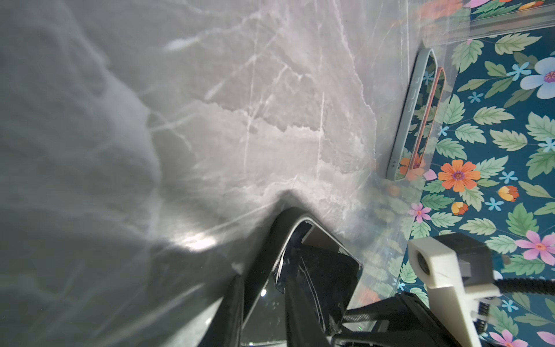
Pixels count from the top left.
remaining stroke from the jaw tips to the phone at pixel (417, 103) (mm):
184
shift to point the jaws at the phone at pixel (417, 103) (mm):
187 right, then 57 up
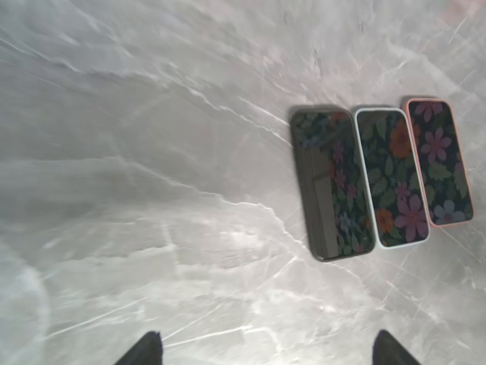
remaining stroke from the jaw tips to the phone case at pixel (430, 112) (mm):
278
shift to point the jaws at the phone case at pixel (430, 112) (mm):
210 right, then 32 up
